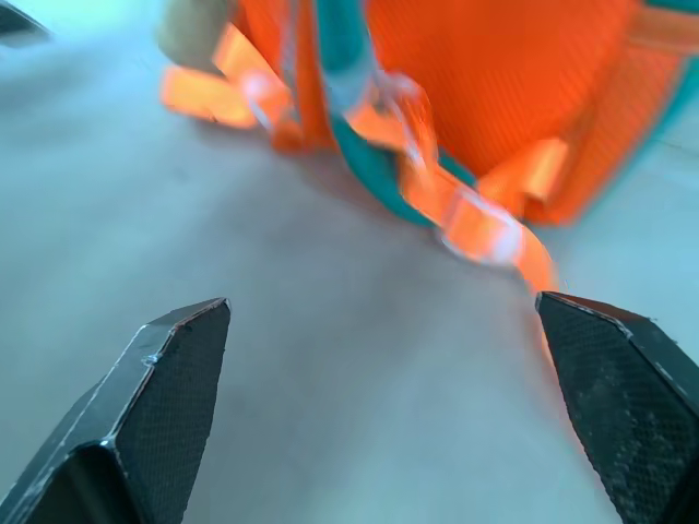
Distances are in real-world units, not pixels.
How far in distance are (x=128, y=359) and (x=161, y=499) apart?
2.2cm

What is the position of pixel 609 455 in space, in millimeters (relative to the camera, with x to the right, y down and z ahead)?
(47, 34, 75)

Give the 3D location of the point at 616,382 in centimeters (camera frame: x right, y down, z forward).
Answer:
(4.7, 2.1, 7.3)

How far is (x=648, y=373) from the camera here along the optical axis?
0.215 ft

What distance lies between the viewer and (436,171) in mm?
176

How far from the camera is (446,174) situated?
0.580 feet

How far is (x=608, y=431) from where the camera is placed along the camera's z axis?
0.075 m

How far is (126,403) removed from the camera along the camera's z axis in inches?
2.38

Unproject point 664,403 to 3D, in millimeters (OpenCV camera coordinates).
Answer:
(47, 21, 62)

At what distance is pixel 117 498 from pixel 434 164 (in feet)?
0.500

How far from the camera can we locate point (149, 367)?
0.217 feet

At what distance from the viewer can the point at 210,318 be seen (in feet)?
0.293

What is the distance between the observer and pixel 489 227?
6.80 inches

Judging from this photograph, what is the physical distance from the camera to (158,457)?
66 millimetres

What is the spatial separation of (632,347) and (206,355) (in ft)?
0.252

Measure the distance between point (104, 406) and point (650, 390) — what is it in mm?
81

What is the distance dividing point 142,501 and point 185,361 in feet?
0.073

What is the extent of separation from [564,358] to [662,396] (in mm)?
28
